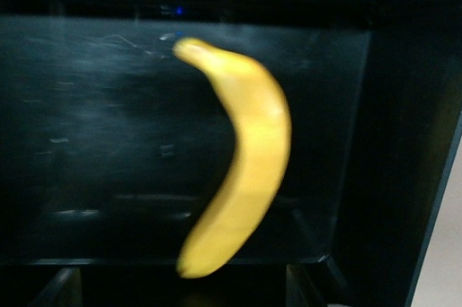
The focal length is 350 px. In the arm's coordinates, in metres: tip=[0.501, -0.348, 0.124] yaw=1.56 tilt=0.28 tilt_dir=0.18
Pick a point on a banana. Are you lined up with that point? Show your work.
Banana: at (252, 97)
Spot straight below the gripper: (185, 162)
Error right in the image ≈ 0.047 m
Error up in the image ≈ 0.061 m
Image right, in the arm's axes = (cos(yaw), sin(yaw)) = (cos(1.56), sin(1.56)) = (0.011, 1.000)
Image up, in the arm's axes = (-sin(yaw), cos(yaw)) = (-1.000, 0.011)
Move = error right × image right + error up × image up = 0.047 × (0.011, 1.000) + 0.061 × (-1.000, 0.011) = (-0.060, 0.048) m
Target = tip + move = (0.501, -0.348) + (-0.060, 0.048) = (0.441, -0.300) m
Distance to move = √((-0.060)² + 0.048²) = 0.077 m
Lined up (within 0.02 m)? 0.077 ≥ 0.02, so no
